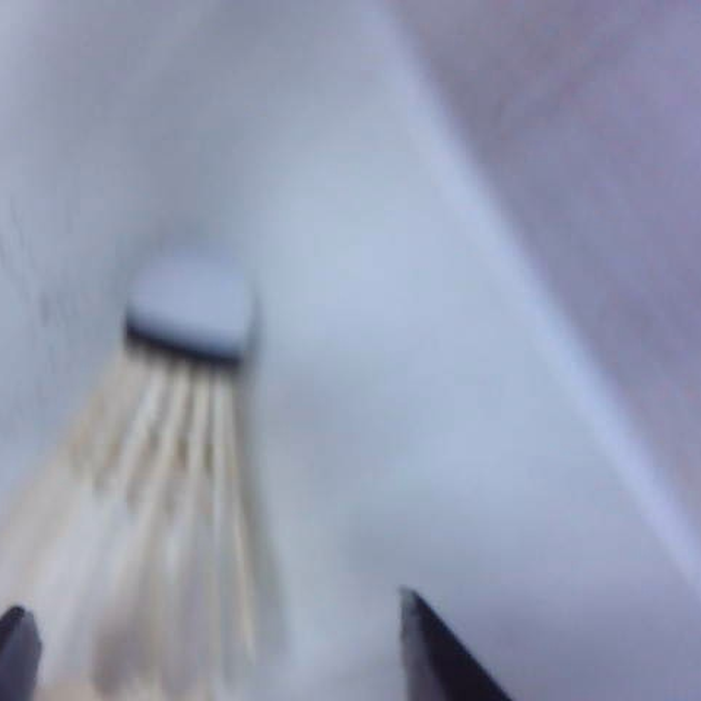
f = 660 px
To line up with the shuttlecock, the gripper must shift left.
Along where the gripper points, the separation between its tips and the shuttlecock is 7.5 centimeters.
